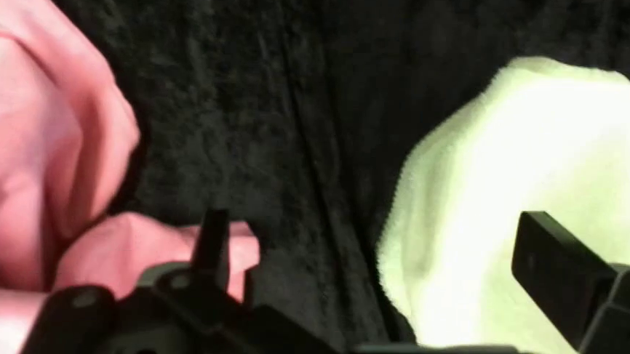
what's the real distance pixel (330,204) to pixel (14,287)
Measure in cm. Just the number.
13.3
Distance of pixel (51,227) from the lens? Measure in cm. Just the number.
20.4
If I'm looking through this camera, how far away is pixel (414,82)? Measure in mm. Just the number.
236
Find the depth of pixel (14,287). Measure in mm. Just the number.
191
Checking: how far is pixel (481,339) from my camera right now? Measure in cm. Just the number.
22.4
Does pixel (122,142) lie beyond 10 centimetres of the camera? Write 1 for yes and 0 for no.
1
